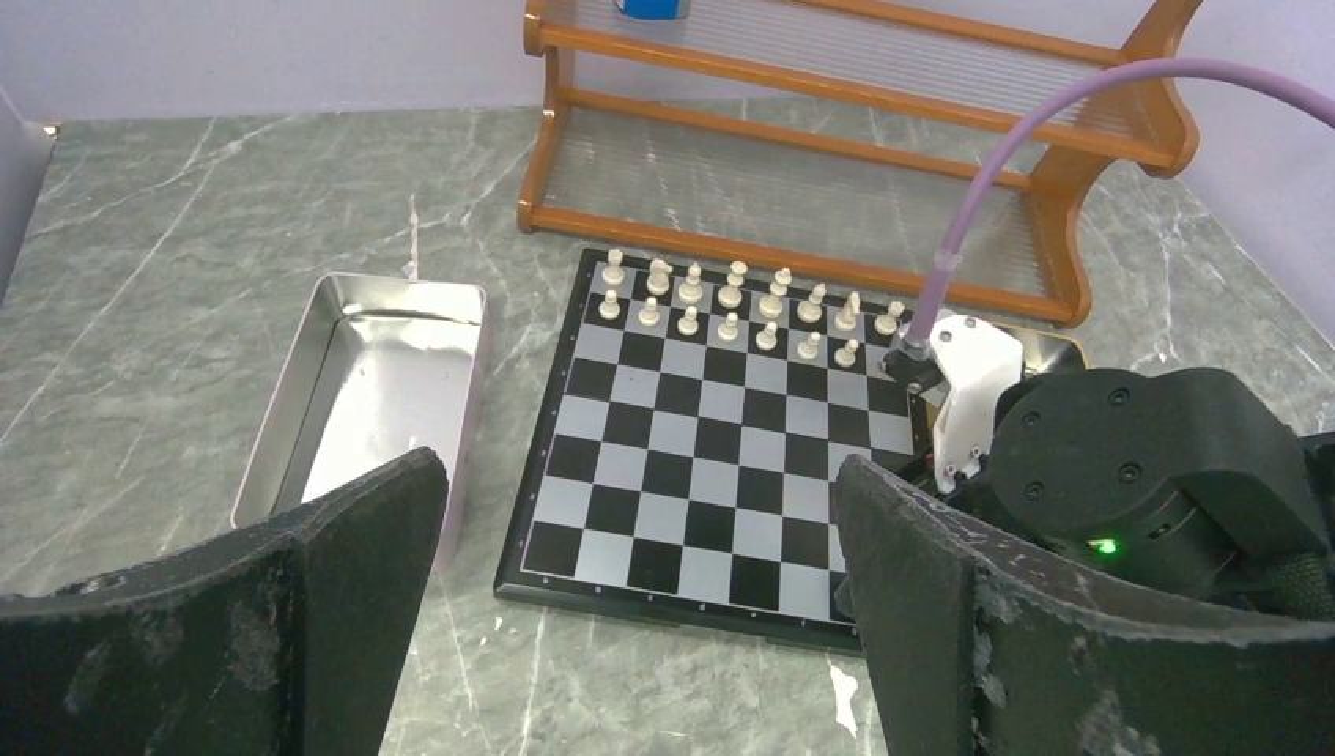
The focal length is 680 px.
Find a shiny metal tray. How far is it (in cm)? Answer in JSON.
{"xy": [377, 392], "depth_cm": 47.8}
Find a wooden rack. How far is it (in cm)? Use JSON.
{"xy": [906, 55], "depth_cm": 53.9}
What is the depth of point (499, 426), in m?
0.48
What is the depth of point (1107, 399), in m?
0.21
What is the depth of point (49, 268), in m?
0.49
